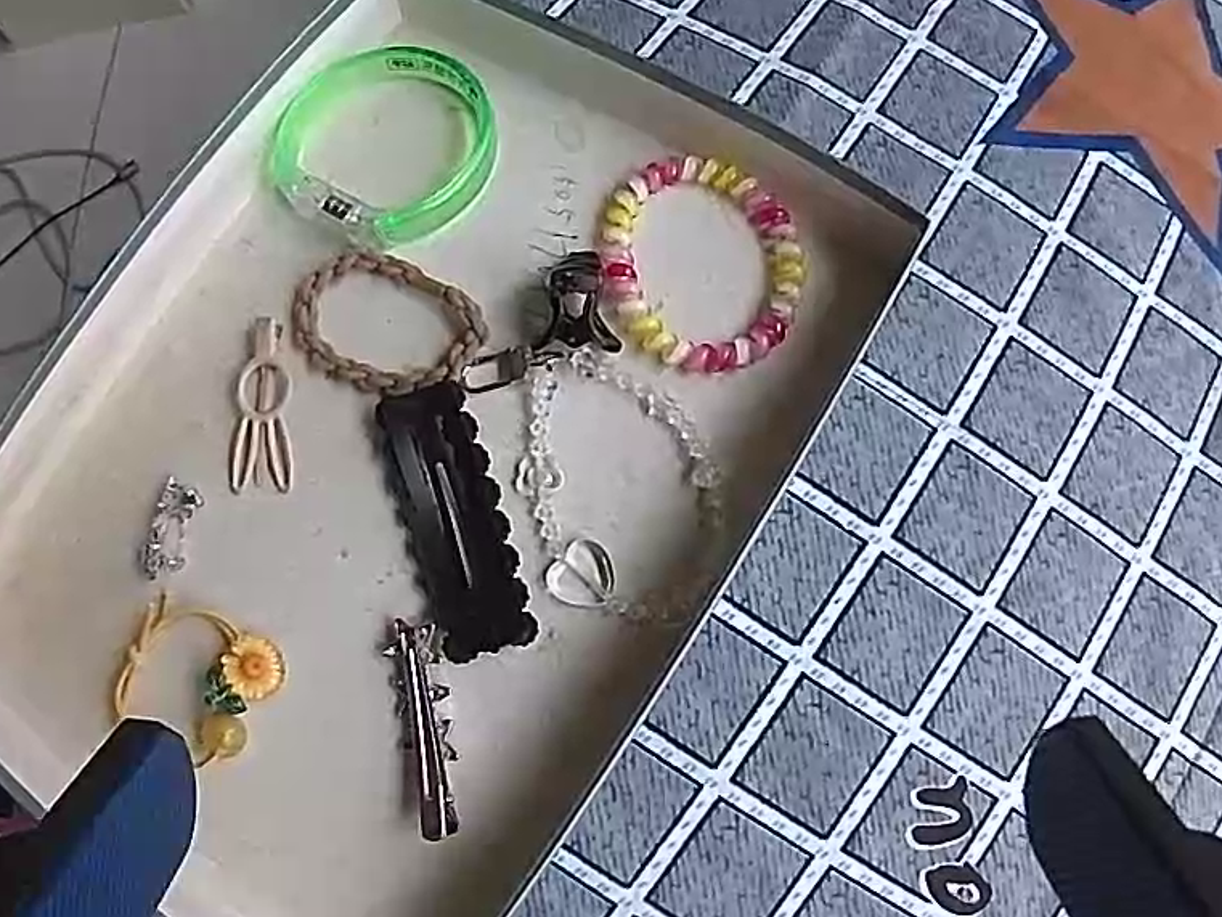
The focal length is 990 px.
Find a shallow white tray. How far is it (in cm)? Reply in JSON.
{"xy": [315, 893], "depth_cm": 26.3}
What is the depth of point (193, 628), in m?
0.283
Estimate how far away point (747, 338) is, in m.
0.294
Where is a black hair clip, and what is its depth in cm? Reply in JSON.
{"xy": [432, 444], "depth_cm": 28.8}
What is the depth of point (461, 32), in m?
0.322
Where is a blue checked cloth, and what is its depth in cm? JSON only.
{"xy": [1038, 516], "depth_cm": 28.9}
